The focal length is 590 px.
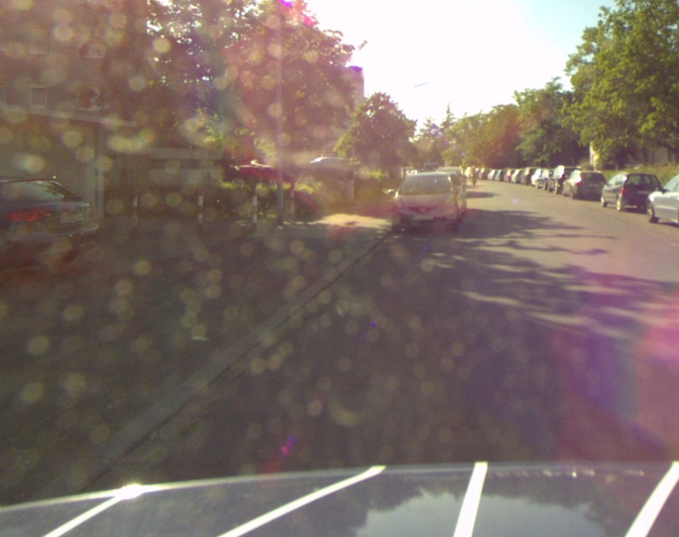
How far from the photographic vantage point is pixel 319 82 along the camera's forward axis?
98.2 ft

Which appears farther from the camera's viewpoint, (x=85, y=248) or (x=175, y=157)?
(x=175, y=157)

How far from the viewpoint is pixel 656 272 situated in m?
8.41

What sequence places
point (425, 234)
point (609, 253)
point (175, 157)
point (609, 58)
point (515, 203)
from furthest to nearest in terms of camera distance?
point (609, 58) → point (175, 157) → point (515, 203) → point (425, 234) → point (609, 253)

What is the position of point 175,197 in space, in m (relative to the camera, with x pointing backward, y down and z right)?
(-18.76, -2.19, -4.50)

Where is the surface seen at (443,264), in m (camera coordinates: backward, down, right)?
(-10.36, -0.06, 1.90)

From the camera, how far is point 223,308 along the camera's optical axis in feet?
25.6

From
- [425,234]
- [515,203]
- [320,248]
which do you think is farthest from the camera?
[515,203]

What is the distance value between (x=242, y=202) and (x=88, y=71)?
1851cm

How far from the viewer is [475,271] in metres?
9.33

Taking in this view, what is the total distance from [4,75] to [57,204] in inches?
1020

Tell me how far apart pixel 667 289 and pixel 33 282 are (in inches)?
352

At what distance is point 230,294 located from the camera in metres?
8.54

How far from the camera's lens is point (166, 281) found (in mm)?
9413

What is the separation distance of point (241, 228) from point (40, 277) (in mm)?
6284

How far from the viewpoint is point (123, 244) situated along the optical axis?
45.4 feet

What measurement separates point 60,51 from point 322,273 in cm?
2744

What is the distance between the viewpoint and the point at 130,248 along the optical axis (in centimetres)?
1330

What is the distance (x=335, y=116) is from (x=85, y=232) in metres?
23.1

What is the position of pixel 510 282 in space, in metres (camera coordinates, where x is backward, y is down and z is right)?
(-8.34, 0.23, 2.52)

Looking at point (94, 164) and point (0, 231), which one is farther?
point (94, 164)

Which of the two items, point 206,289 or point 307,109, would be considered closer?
point 206,289

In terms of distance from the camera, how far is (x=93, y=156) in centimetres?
1723
